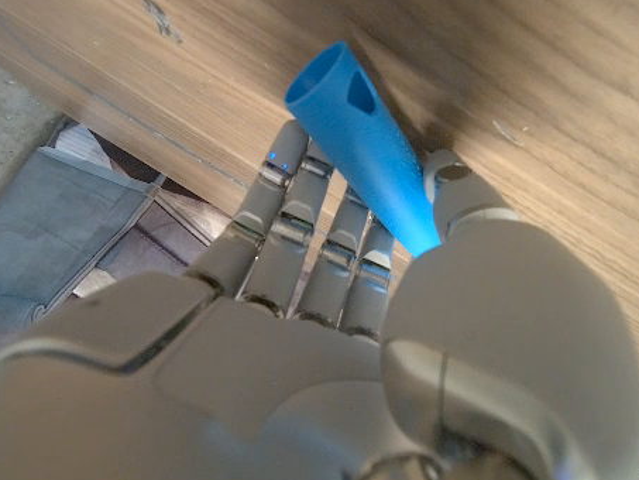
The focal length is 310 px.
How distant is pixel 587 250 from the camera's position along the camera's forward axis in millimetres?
140

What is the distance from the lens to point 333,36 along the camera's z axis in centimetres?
12.1

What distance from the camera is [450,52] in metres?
0.099

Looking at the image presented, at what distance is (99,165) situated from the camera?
66.8 cm

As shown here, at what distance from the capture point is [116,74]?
296 millimetres

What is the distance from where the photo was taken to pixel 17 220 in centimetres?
63.7

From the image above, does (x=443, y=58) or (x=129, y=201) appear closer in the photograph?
(x=443, y=58)

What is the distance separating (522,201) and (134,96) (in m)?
0.346

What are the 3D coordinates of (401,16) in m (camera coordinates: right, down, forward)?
(0.027, -0.066, 0.099)

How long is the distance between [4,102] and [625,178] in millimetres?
852

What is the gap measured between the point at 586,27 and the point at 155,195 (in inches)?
27.45

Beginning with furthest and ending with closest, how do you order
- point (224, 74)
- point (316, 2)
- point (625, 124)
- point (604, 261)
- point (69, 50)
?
point (69, 50)
point (224, 74)
point (604, 261)
point (316, 2)
point (625, 124)

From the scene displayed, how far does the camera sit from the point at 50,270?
2.024 feet

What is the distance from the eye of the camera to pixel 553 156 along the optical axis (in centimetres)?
10.9

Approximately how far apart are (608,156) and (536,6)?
55 millimetres

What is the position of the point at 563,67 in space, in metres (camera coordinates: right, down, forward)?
(0.069, -0.045, 0.083)

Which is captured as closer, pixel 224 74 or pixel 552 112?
pixel 552 112

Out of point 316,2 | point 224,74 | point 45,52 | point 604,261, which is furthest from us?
point 45,52

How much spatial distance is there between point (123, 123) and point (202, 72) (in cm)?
30.7

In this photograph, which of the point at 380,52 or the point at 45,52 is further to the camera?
the point at 45,52

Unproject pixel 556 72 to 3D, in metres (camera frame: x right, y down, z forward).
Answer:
(0.069, -0.045, 0.086)

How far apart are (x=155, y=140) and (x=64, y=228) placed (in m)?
0.350

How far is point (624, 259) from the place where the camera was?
0.432 ft
